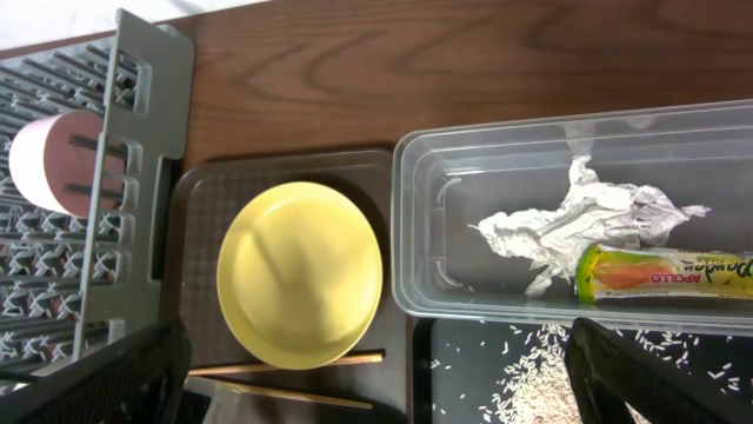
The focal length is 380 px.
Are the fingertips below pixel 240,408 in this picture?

No

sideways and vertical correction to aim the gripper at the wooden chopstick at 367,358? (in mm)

Left 7 mm / down 209 mm

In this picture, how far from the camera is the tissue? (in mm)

296 mm

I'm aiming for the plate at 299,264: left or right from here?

Left

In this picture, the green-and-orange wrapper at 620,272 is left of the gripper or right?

Right

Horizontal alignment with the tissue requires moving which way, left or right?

Right

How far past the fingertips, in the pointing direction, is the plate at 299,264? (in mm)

272 mm

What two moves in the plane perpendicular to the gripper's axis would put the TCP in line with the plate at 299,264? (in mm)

Left 80 mm / down 148 mm

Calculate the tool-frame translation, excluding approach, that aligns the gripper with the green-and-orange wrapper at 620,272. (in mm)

Right 186 mm / down 91 mm

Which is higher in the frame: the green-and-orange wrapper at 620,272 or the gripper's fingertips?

The green-and-orange wrapper at 620,272

